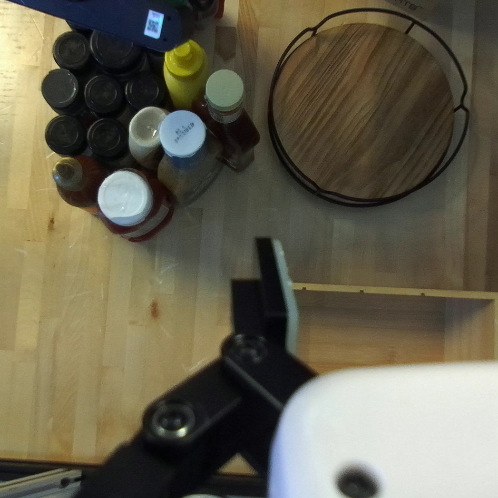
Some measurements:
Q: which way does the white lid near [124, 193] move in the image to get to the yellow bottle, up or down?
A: Up
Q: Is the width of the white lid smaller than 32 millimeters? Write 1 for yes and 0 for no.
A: 0
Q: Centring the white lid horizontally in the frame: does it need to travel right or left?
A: Right
